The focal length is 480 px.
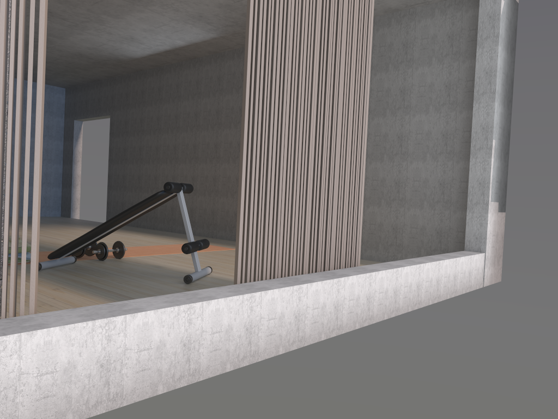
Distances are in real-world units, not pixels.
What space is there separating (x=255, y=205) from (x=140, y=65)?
21.8 ft

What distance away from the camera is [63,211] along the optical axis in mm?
10417

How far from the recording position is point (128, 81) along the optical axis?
881 centimetres

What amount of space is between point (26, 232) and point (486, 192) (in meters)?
3.89

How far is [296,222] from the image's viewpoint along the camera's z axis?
2614 millimetres

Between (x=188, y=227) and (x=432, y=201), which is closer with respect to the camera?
(x=188, y=227)

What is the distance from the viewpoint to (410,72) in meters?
5.20

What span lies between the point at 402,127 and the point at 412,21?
114 centimetres

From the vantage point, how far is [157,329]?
172 cm

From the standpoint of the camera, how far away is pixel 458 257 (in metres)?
3.88

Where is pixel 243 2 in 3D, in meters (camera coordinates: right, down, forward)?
(-0.39, -2.25, 5.26)

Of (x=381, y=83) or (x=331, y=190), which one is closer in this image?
(x=331, y=190)

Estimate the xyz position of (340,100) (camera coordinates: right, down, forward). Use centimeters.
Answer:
(37, -65, 287)

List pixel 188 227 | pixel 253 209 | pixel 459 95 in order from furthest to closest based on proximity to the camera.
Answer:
1. pixel 459 95
2. pixel 188 227
3. pixel 253 209

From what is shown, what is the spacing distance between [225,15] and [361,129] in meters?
3.37

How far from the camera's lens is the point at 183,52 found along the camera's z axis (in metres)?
7.26

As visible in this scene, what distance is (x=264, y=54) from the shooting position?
239cm

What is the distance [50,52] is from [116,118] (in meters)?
1.73

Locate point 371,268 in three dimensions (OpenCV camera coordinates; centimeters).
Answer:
(58, 37, 303)

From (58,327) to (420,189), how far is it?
4.29m

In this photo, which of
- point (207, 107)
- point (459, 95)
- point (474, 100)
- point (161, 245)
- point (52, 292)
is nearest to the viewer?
point (52, 292)

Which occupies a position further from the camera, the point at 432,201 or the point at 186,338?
the point at 432,201

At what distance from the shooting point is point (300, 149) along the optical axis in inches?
102
